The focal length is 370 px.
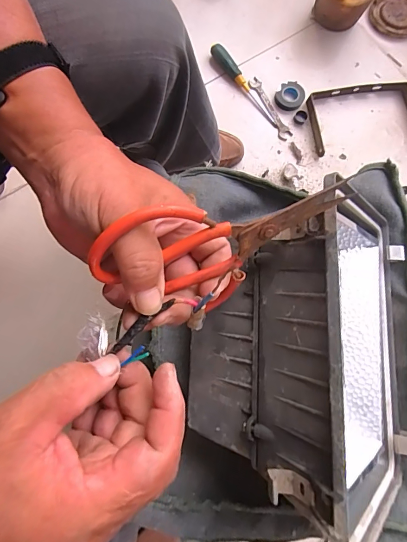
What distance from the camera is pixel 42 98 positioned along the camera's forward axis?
214mm

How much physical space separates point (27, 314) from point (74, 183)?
0.582m

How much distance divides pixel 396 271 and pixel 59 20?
41.1 centimetres

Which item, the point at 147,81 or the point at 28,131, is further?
the point at 147,81

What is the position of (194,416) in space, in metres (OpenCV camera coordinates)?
(-0.012, 0.131, 0.382)

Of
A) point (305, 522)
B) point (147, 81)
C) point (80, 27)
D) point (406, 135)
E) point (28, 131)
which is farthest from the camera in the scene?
point (406, 135)

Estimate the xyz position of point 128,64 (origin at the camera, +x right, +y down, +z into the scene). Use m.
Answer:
(-0.062, -0.173, 0.275)

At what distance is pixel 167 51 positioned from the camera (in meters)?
0.288

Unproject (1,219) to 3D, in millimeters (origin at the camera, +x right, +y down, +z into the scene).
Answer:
(-415, -111, 708)

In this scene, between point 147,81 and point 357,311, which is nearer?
point 147,81

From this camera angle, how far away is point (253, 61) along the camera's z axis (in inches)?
30.18

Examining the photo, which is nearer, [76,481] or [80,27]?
[76,481]

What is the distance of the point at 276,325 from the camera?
1.061 feet

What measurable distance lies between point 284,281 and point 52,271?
1.795 ft

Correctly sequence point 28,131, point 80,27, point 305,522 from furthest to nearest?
point 305,522 > point 80,27 > point 28,131

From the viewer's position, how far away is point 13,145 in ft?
0.742

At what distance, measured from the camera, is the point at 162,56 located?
286 mm

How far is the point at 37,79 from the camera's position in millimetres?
215

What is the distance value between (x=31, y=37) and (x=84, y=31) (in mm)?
50

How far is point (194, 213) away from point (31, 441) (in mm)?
135

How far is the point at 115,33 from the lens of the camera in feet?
0.840

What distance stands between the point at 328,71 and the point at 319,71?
0.063 ft

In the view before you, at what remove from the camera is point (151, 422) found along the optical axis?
20.0 cm
